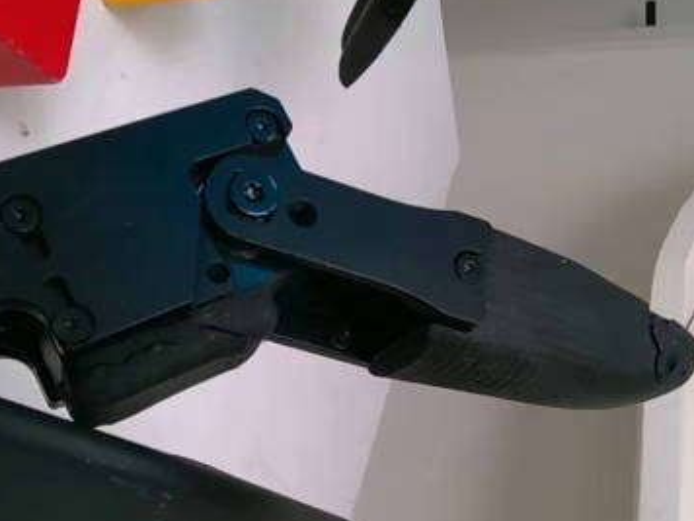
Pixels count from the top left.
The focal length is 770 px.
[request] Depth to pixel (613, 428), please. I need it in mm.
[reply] 746 mm
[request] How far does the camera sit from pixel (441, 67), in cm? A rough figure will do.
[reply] 97 cm
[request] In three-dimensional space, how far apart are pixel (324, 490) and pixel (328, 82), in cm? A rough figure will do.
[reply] 34 cm
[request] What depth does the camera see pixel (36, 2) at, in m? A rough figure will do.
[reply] 0.23 m
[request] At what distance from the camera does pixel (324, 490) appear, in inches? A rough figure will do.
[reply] 26 in
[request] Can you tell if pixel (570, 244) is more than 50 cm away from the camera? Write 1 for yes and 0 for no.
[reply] 1
